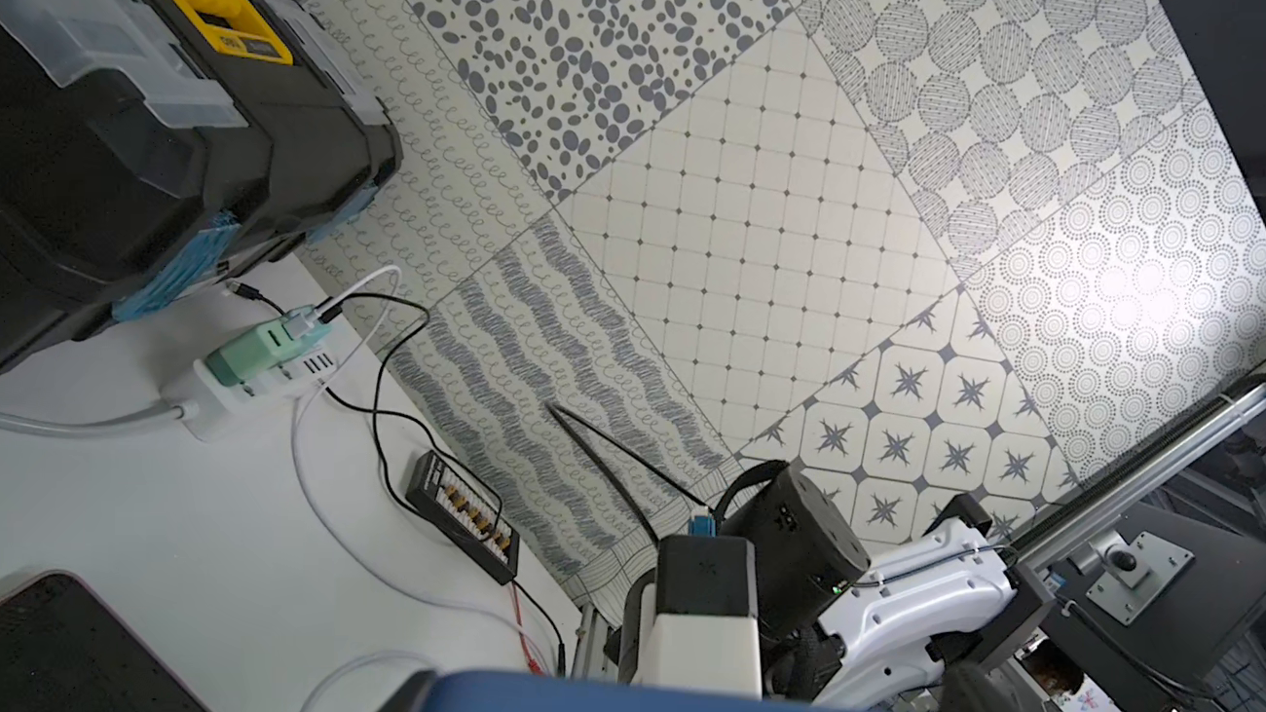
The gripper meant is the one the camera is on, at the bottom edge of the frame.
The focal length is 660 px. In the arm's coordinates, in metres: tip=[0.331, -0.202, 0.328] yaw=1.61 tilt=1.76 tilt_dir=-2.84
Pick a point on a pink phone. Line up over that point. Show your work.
Pink phone: at (49, 691)
Spot straight below the gripper: below the picture
Error right in the picture ≈ -0.072 m
Error up in the picture ≈ 0.173 m
Picture right, in the arm's axes = (cos(yaw), sin(yaw)) = (cos(1.61), sin(1.61)) = (-0.039, 0.999)
Picture up, in the arm's axes = (-sin(yaw), cos(yaw)) = (-0.999, -0.039)
Move = error right × picture right + error up × picture up = -0.072 × (-0.039, 0.999) + 0.173 × (-0.999, -0.039) = (-0.170, -0.079) m
Goal = tip + move = (0.331, -0.202) + (-0.170, -0.079) = (0.161, -0.281) m
Length of the move = √((-0.170)² + (-0.079)²) = 0.187 m
Lined up before the move (within 0.02 m)? 0.187 ≥ 0.02, so no
